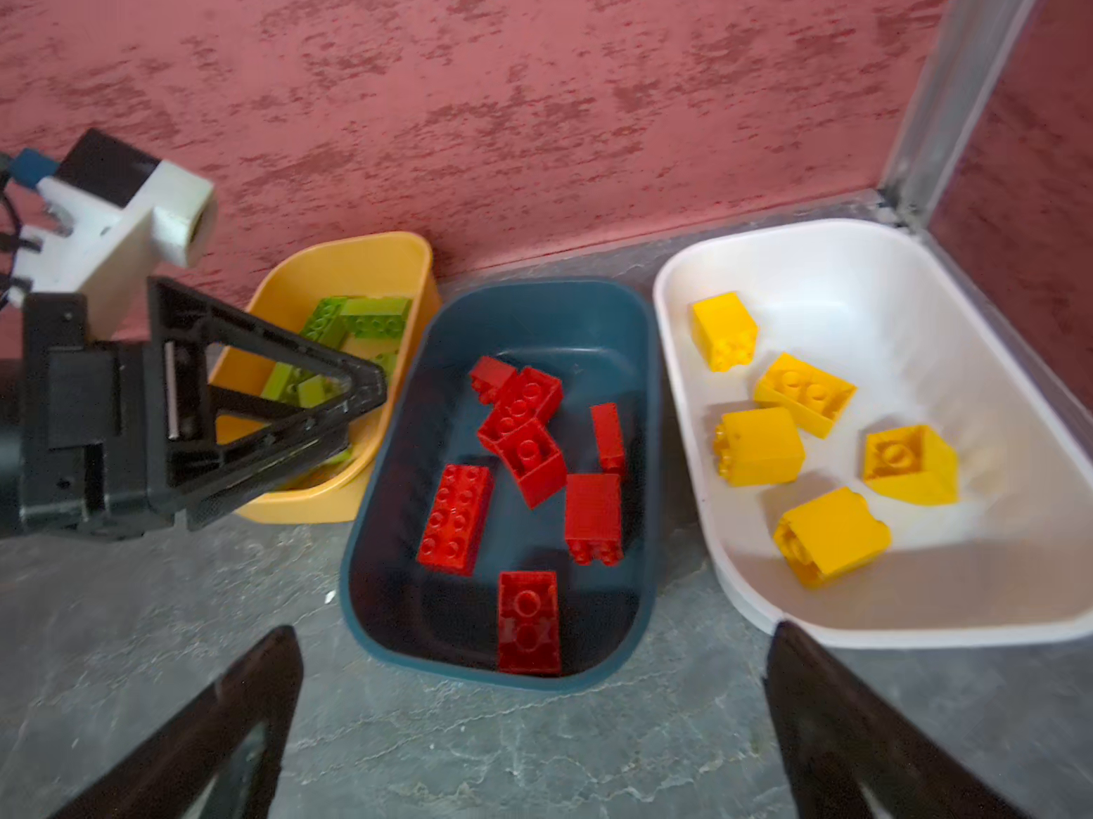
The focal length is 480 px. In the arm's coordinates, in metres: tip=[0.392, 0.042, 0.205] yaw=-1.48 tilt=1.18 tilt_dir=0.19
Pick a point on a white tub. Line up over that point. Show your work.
White tub: at (883, 266)
Spot straight below the gripper: (611, 750)
Gap right in the image: about 0.215 m
Gap up in the image: about 0.234 m
Image right, in the arm's axes = (cos(yaw), sin(yaw)) = (cos(-1.48), sin(-1.48)) = (0.091, -0.996)
Image up, in the arm's axes = (-sin(yaw), cos(yaw)) = (0.996, 0.091)
Move = gap right * image right + gap up * image up = 0.215 * (0.091, -0.996) + 0.234 * (0.996, 0.091) = (0.253, -0.193) m
Target = tip + move = (0.392, 0.042) + (0.253, -0.193) = (0.645, -0.151) m
Distance to move = sqrt(0.253^2 + (-0.193)^2) = 0.318 m
Lined up before moving (within 0.02 m)? 0.318 >= 0.02, so no
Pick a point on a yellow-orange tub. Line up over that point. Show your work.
Yellow-orange tub: at (326, 266)
Spot straight below the gripper: (611, 750)
Gap right in the image: about -0.220 m
Gap up in the image: about 0.354 m
Image right, in the arm's axes = (cos(yaw), sin(yaw)) = (cos(-1.48), sin(-1.48)) = (0.091, -0.996)
Image up, in the arm's axes = (-sin(yaw), cos(yaw)) = (0.996, 0.091)
Move = gap right * image right + gap up * image up = -0.220 * (0.091, -0.996) + 0.354 * (0.996, 0.091) = (0.333, 0.251) m
Target = tip + move = (0.392, 0.042) + (0.333, 0.251) = (0.725, 0.293) m
Distance to move = sqrt(0.333^2 + 0.251^2) = 0.417 m
Lined up before moving (within 0.02 m)? 0.417 >= 0.02, so no
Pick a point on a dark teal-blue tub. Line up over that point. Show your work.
Dark teal-blue tub: at (589, 304)
Spot straight below the gripper: (611, 750)
Gap right in the image: about 0.021 m, ignoring height (the point only appears left of the landing spot because of the viewpoint)
Gap up in the image: about 0.246 m
Image right, in the arm's axes = (cos(yaw), sin(yaw)) = (cos(-1.48), sin(-1.48)) = (0.091, -0.996)
Image up, in the arm's axes = (-sin(yaw), cos(yaw)) = (0.996, 0.091)
Move = gap right * image right + gap up * image up = 0.021 * (0.091, -0.996) + 0.246 * (0.996, 0.091) = (0.247, 0.001) m
Target = tip + move = (0.392, 0.042) + (0.247, 0.001) = (0.639, 0.043) m
Distance to move = sqrt(0.247^2 + 0.001^2) = 0.247 m
Lined up before moving (within 0.02 m)? 0.247 >= 0.02, so no
